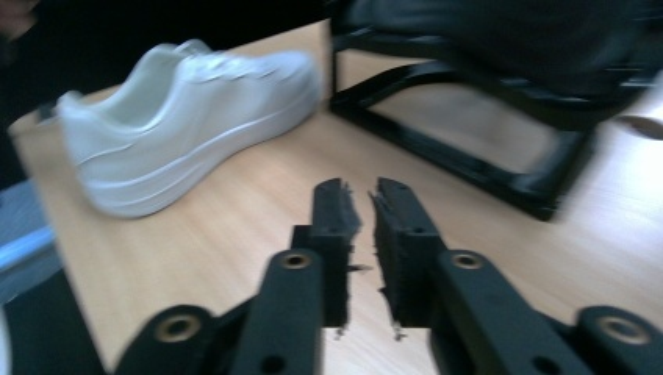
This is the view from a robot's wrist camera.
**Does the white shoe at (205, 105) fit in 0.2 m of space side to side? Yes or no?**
yes

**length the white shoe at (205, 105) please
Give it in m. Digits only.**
0.245

